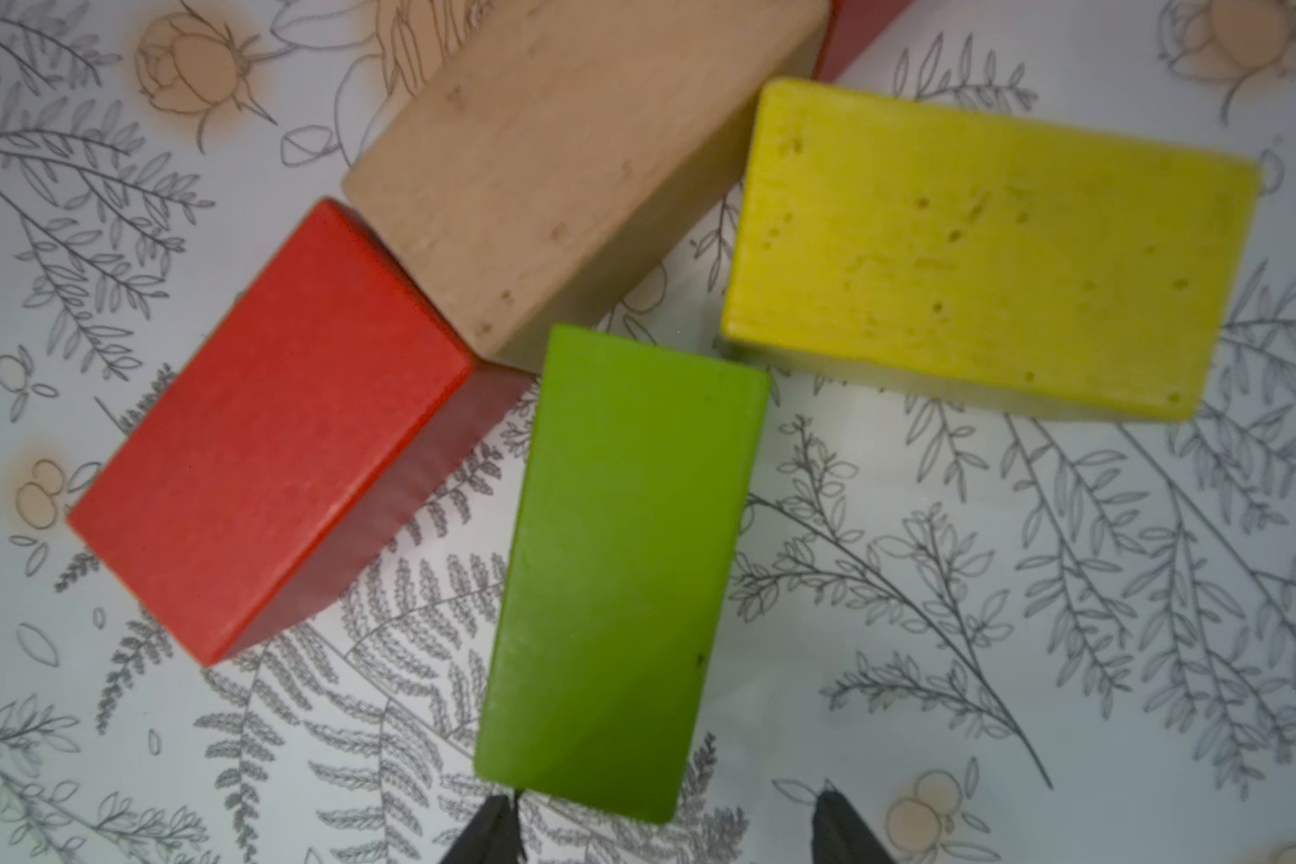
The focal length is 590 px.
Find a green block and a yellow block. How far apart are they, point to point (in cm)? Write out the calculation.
Green block: pixel (617, 577), depth ≈ 7.9 cm
Yellow block: pixel (984, 247), depth ≈ 7.3 cm
Gap in the image plane ≈ 6.0 cm
Depth gap = 7.9 − 7.3 = 0.6 cm
Total distance = √(gap in the image plane² + depth gap²) = √(6.0² + 0.6²) = 6.0 cm
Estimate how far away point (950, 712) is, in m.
0.109
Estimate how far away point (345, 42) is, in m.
0.105
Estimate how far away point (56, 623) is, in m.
0.120
